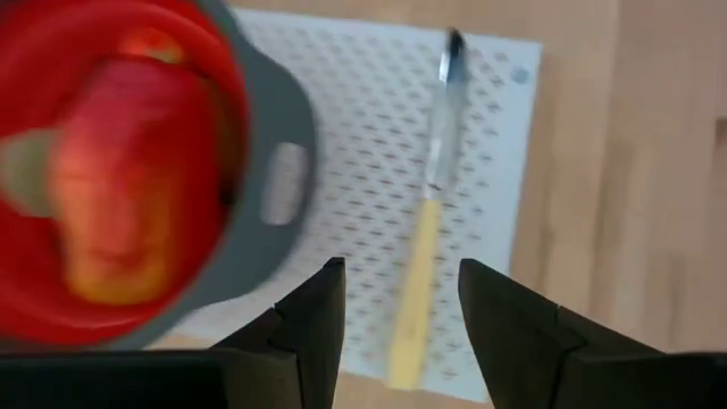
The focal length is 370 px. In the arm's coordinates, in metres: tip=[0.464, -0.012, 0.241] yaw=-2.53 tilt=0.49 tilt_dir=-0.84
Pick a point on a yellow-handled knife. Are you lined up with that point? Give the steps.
Yellow-handled knife: at (426, 252)
Spot straight below the gripper: (396, 265)
Offset right in the picture ≈ 0.017 m
Offset up in the picture ≈ 0.007 m
Picture right, in the arm's axes = (cos(yaw), sin(yaw)) = (cos(-2.53), sin(-2.53)) = (-0.819, -0.574)
Picture up, in the arm's axes = (-sin(yaw), cos(yaw)) = (0.574, -0.819)
Move = offset right × picture right + offset up × picture up = 0.017 × (-0.819, -0.574) + 0.007 × (0.574, -0.819) = (-0.010, -0.015) m
Target = tip + move = (0.464, -0.012) + (-0.010, -0.015) = (0.454, -0.027) m
Distance to move = √((-0.010)² + (-0.015)²) = 0.018 m
Lined up (within 0.02 m)? 0.018 < 0.02, so yes
